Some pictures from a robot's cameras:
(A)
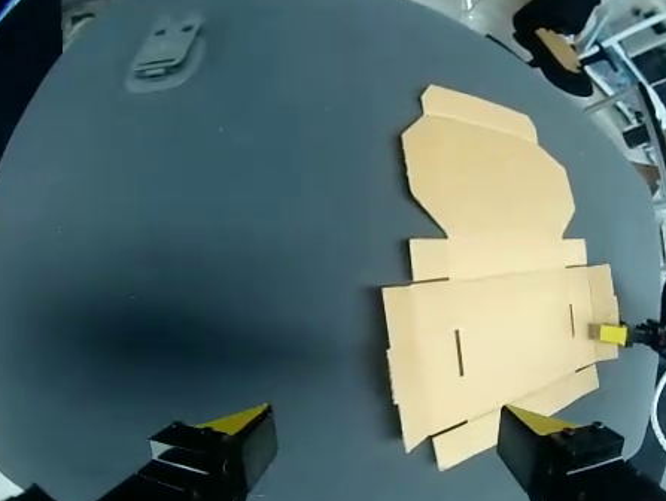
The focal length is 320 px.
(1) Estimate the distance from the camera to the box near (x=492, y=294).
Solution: It's about 11.2 inches away.
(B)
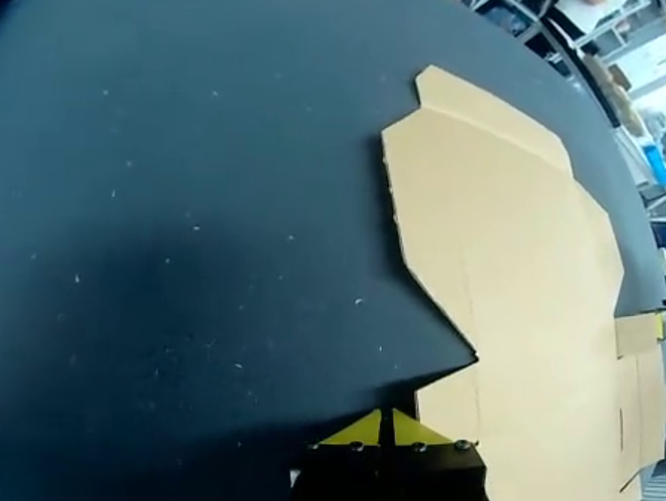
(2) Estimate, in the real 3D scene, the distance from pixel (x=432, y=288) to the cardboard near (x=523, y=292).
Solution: Somewhere around 2.6 inches.
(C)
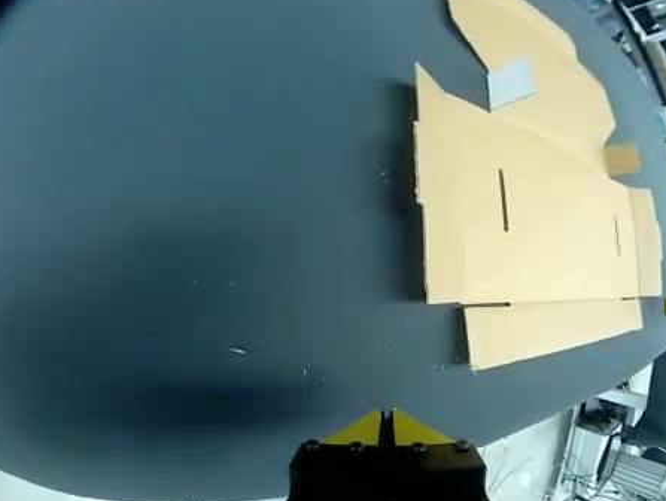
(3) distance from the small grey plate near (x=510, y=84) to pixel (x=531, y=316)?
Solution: That's roughly 6.7 inches.
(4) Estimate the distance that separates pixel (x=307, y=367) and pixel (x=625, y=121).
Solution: Roughly 21.2 inches.
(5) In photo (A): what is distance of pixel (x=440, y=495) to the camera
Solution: Around 8.9 inches.
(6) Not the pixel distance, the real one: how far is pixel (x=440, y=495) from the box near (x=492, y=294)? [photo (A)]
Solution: It's about 8.6 inches.
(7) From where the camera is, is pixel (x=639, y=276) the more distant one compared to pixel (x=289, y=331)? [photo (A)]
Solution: Yes.
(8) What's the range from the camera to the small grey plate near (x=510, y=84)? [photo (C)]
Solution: Approximately 6.9 inches.
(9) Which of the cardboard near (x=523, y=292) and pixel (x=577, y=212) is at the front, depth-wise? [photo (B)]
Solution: The cardboard near (x=523, y=292) sits closer.
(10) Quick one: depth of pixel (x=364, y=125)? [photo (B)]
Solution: It's 5.6 inches away.
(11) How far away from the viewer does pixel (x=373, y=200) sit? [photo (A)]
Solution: Somewhere near 10.7 inches.
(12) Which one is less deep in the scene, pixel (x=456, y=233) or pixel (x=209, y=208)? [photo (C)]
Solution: Pixel (x=209, y=208) is nearer the lens.
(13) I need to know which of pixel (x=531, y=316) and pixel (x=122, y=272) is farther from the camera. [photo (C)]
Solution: pixel (x=531, y=316)
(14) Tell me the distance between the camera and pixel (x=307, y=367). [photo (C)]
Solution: Close to 5.5 inches.
